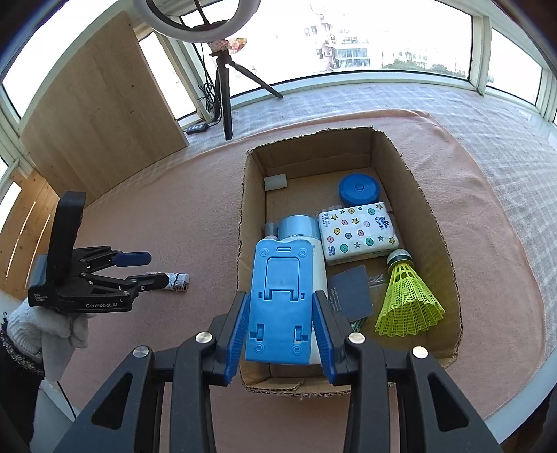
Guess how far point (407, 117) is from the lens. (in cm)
29.4 centimeters

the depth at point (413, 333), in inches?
5.8 inches

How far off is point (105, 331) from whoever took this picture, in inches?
9.4 inches

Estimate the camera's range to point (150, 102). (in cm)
31.3 centimeters

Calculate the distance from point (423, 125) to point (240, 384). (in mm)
460 millimeters

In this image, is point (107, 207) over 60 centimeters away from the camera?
No

